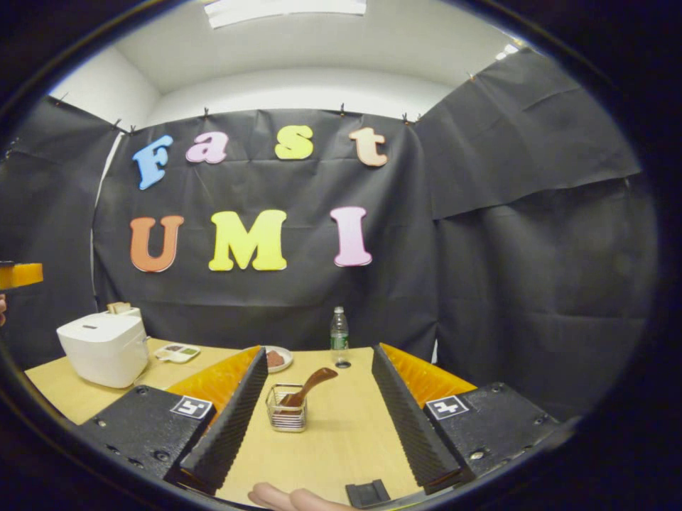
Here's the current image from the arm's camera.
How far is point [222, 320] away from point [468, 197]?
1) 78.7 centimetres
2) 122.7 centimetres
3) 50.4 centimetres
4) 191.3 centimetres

2) 122.7 centimetres

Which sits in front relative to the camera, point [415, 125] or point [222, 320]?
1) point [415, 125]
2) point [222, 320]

2) point [222, 320]

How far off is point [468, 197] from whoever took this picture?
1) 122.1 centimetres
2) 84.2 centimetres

2) 84.2 centimetres

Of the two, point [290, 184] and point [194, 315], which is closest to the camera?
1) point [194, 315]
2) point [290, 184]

1) point [194, 315]

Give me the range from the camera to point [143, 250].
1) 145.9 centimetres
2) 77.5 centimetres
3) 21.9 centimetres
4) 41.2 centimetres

2) 77.5 centimetres

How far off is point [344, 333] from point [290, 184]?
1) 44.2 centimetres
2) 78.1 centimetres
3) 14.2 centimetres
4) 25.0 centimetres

2) 78.1 centimetres

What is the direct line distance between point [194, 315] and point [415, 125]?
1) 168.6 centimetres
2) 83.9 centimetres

1) 168.6 centimetres

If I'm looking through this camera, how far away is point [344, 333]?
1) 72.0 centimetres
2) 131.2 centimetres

1) 72.0 centimetres

